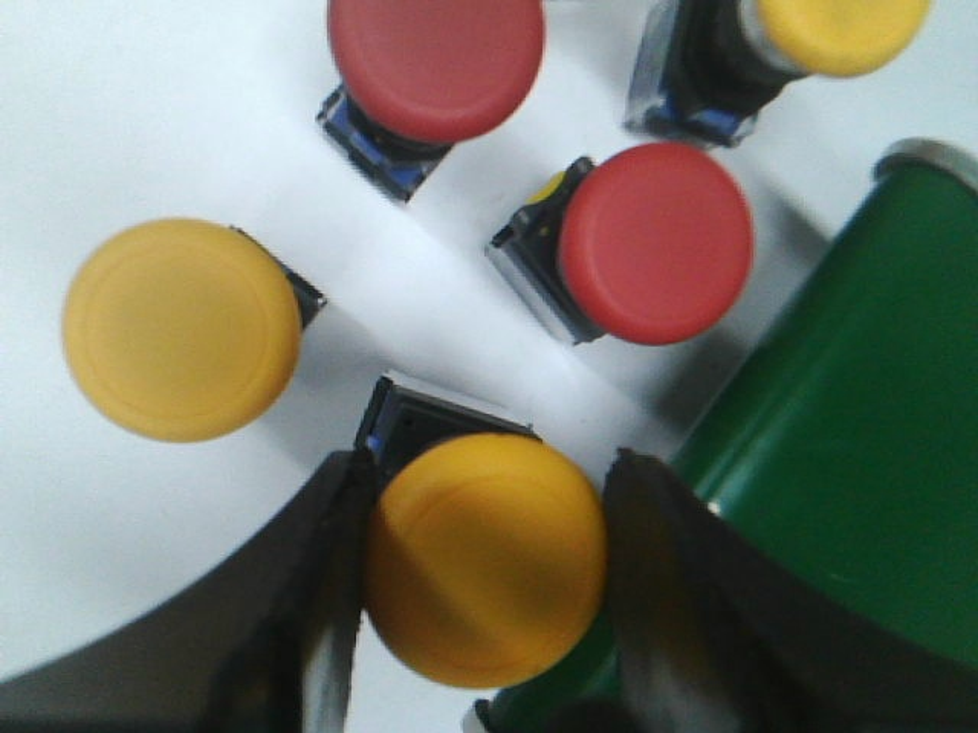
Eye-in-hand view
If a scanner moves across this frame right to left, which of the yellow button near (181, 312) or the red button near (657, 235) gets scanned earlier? the red button
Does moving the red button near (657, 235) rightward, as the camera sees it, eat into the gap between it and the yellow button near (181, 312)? no
